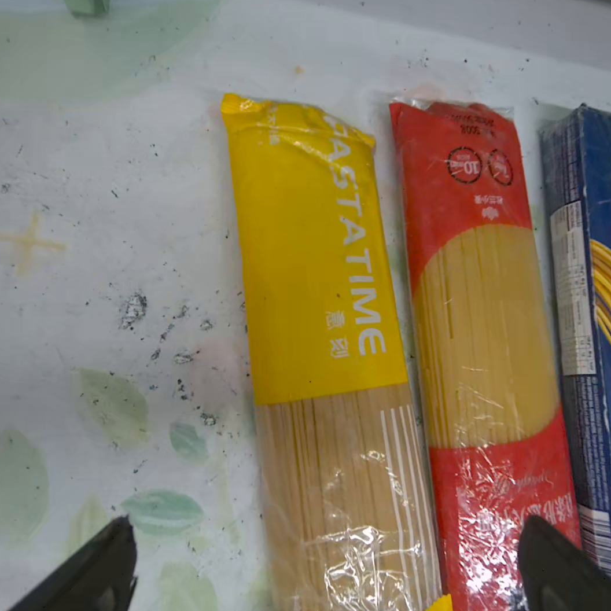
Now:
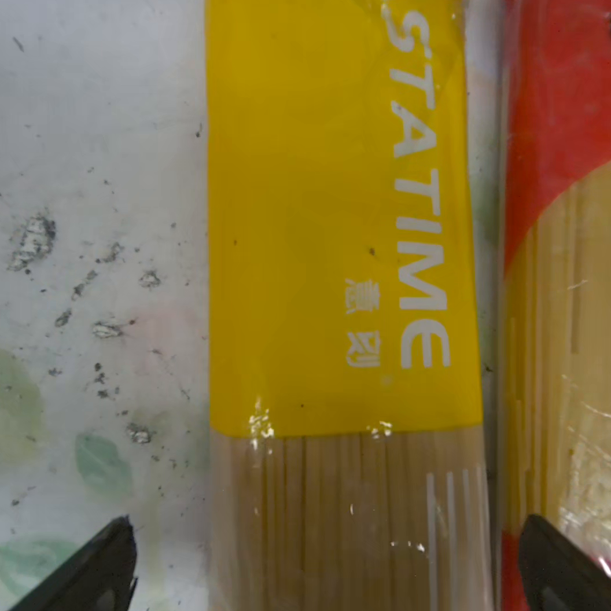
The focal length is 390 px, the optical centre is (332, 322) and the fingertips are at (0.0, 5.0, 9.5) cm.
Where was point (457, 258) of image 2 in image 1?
[384, 294]
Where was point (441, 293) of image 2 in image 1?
[376, 314]
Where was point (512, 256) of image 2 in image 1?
[415, 290]
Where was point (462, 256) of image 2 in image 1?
[386, 292]
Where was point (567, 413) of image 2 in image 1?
[452, 371]
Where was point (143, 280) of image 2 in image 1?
[202, 326]
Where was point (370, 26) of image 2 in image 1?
[323, 176]
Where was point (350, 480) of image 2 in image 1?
[340, 419]
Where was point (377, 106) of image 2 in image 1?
[332, 219]
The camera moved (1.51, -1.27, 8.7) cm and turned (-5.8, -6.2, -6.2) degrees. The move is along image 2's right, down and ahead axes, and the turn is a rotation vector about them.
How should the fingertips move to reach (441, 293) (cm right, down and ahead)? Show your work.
In image 1: (376, 314)
Lens distortion: small
With the camera's turn undone = (376, 314) rotated by (5.8, 6.2, 6.2) degrees = (423, 281)
Shift in x = 423 - 441 = -18 px
Pixels from centre = 423 - 332 = 91 px
Depth = (focal length × move right - pixels from centre × move ahead) / shift = (390 × 1.51 - 91 × 8.7) / (-18) = (588.9 - 791.7) / (-18) = -202.8 / (-18) = 11.3 cm
Right of the camera = (x - centre x) × depth / focal length = (441 - 332) × 11.3 / 390 = 3.2 cm
Down from the camera = (y - centre y) × depth / focal length = (293 - 322) × 11.3 / 390 = -0.8 cm
Offset = (right, down, depth) - fingertips = (3.2, -0.8, 11.3) - (0.0, 5.0, 9.5) = (3.2, -5.8, 1.8) cm
Between the fingers? no
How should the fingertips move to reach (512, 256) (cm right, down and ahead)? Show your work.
In image 1: (415, 290)
Lens distortion: small
With the camera's turn undone = (415, 290) rotated by (5.8, 6.2, 6.2) degrees = (467, 260)
Shift in x = 467 - 512 = -45 px
Pixels from centre = 467 - 332 = 135 px
Depth = (focal length × move right - pixels from centre × move ahead) / shift = (390 × 1.51 - 135 × 8.7) / (-45) = (588.9 - 1174.5) / (-45) = -585.6 / (-45) = 13.0 cm
Right of the camera ≈ 6.0 cm
Down from the camera ≈ -2.0 cm
Offset = (right, down, depth) - fingertips = (6.0, -2.0, 13.0) - (0.0, 5.0, 9.5) = (6.0, -7.0, 3.5) cm
Between the fingers? no
